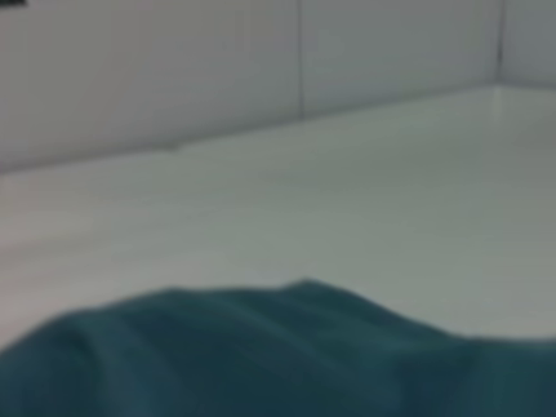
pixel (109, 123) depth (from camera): 84.5 cm
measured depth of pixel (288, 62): 97.3 cm
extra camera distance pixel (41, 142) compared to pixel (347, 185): 13.2 cm
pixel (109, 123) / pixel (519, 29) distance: 66.0 cm
